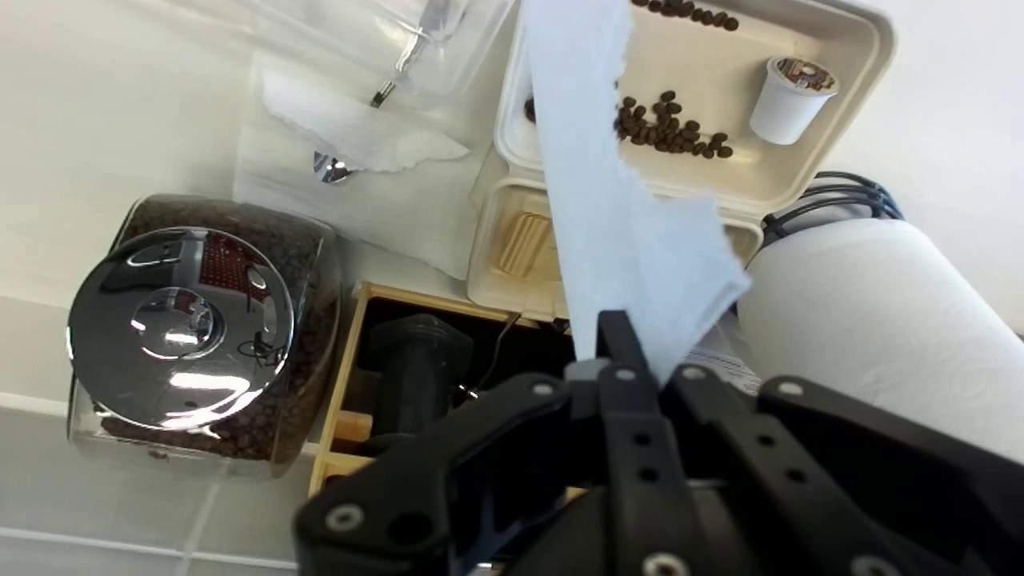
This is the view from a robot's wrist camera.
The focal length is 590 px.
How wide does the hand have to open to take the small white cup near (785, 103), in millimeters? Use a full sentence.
The real width of the small white cup near (785, 103) is roughly 41 mm.
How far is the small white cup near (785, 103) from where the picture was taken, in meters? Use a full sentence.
The small white cup near (785, 103) lies at roughly 0.404 m from the camera.
